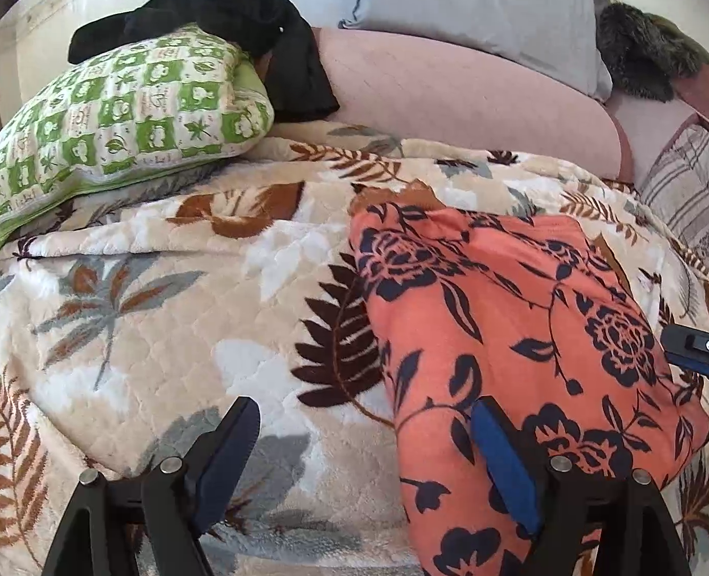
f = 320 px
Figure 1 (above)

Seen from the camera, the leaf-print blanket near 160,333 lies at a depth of 18.3 centimetres.
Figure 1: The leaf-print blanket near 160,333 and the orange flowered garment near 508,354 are 21.2 centimetres apart.
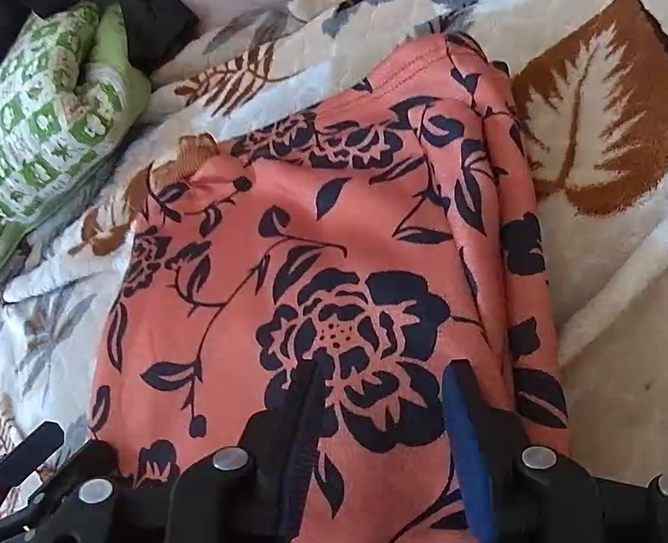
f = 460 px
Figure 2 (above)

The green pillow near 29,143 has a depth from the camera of 40.1 centimetres.
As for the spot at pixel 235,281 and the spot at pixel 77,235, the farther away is the spot at pixel 77,235.
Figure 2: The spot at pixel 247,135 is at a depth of 29.3 centimetres.
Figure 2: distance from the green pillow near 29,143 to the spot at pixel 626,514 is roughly 54.4 centimetres
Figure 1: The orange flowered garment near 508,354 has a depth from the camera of 13.5 centimetres.
